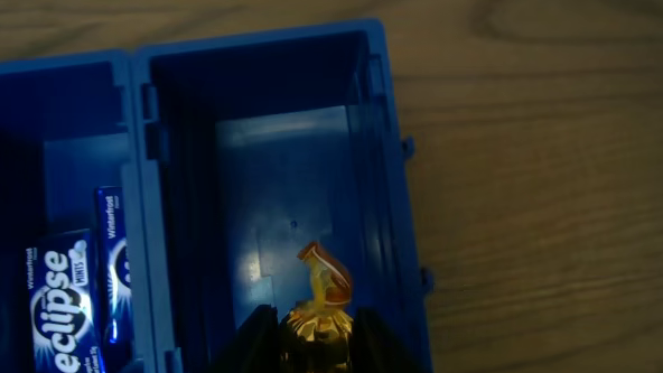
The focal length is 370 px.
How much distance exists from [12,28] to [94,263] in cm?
16.6

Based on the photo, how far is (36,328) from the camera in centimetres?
17.4

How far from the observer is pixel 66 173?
0.667ft

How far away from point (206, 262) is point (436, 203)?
0.426 feet

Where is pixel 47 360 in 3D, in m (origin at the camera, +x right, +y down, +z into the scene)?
(-0.141, 0.086, 0.174)

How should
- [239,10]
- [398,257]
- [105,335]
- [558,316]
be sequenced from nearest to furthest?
[398,257] < [105,335] < [558,316] < [239,10]

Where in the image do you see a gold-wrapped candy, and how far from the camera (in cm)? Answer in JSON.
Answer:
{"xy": [323, 282], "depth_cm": 9.0}

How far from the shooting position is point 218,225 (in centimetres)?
19.7

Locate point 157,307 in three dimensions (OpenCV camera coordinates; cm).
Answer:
(-6.2, 4.3, 12.7)

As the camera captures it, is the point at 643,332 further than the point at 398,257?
Yes

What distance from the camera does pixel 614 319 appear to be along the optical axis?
0.209m

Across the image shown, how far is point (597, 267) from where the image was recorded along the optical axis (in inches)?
8.38

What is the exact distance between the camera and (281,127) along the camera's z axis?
8.50 inches

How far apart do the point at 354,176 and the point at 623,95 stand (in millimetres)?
171

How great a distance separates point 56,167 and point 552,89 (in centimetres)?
29.5

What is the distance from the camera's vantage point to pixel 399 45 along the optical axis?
224 millimetres

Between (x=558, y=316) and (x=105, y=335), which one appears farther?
(x=558, y=316)

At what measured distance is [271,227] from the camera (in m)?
0.209
